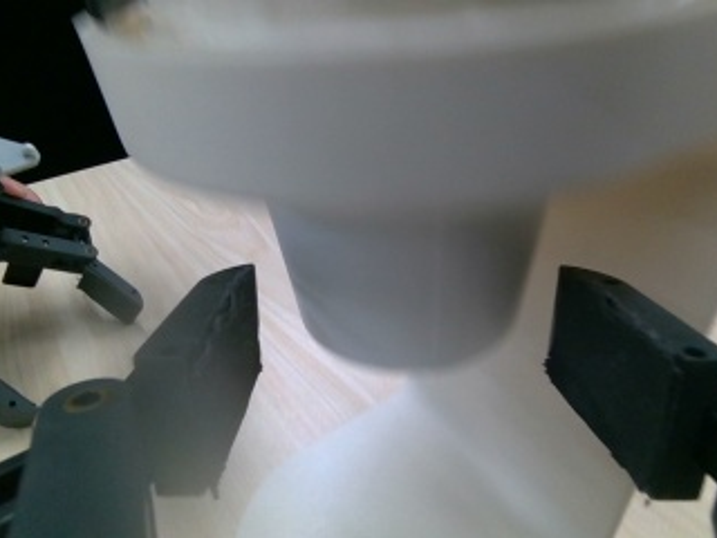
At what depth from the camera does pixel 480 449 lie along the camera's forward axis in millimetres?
211

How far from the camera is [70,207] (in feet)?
1.469

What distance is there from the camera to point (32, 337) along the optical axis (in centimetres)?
30.1

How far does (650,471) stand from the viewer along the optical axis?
0.072m

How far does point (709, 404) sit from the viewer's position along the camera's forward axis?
67 millimetres

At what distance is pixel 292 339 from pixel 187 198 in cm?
24.0

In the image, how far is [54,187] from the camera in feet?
1.574

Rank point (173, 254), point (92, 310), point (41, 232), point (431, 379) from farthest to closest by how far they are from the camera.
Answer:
point (173, 254) > point (92, 310) > point (41, 232) > point (431, 379)

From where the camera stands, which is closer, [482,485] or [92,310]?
[482,485]

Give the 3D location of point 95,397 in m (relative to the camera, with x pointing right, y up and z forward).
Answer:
(-0.034, -0.017, 0.064)

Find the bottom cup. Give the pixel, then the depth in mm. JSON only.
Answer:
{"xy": [397, 283], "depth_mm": 107}

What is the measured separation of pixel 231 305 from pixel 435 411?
167 mm

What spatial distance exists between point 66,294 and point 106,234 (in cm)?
8.5

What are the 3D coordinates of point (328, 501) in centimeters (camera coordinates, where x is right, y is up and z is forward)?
(-1.2, -9.4, 19.7)

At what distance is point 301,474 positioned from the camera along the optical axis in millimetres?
208

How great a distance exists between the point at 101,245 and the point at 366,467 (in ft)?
0.974

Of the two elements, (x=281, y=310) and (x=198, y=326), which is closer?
(x=198, y=326)

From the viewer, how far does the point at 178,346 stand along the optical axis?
7.1 cm
